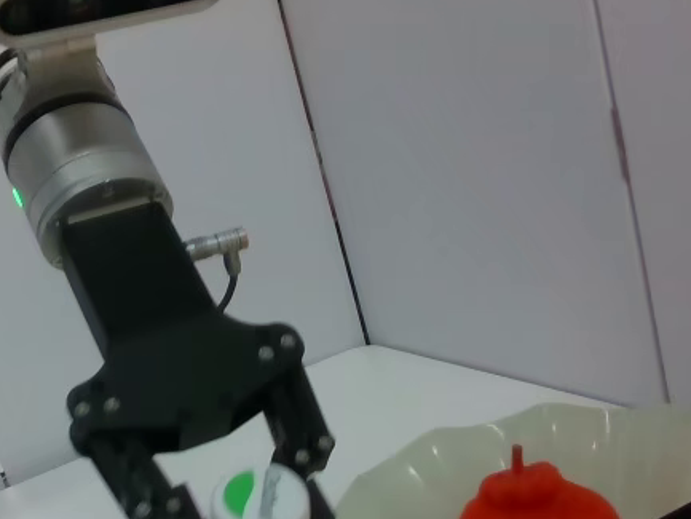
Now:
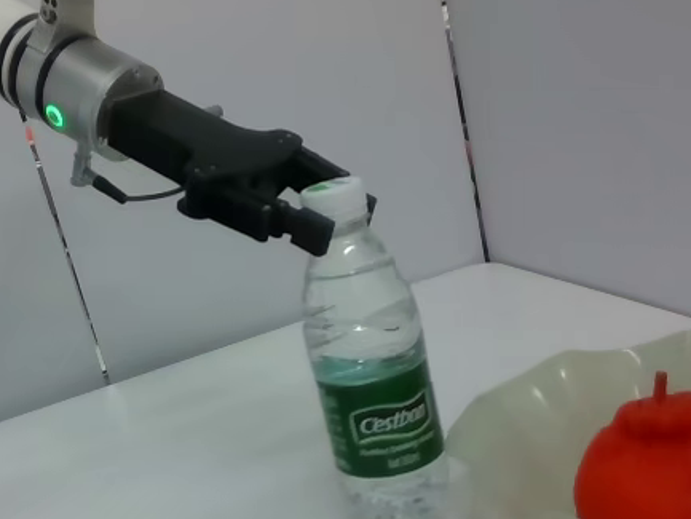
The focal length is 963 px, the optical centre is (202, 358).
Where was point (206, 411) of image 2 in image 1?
[105, 507]
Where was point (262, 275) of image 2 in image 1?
hidden
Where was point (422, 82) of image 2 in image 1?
[291, 180]
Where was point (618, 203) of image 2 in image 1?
[476, 285]
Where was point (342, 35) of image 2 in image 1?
[213, 140]
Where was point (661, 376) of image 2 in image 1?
[517, 449]
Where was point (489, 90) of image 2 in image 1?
[352, 185]
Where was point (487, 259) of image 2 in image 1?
[367, 341]
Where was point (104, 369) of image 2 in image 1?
[2, 471]
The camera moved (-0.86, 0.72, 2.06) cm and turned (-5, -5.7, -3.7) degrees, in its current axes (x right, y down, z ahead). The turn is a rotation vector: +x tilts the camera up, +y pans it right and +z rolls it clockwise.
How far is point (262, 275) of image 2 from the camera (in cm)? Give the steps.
In image 1: hidden, so can't triangulate
Depth ≈ 95.8 cm
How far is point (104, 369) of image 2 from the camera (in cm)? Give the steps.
In image 1: (2, 471)
Lens distortion: small
With the camera's turn undone = (2, 471) rotated by (5, 5.7, 3.7) degrees = (97, 376)
Parallax in x = 97 − 104 = -7 px, too small to triangulate
Depth ≈ 95.0 cm
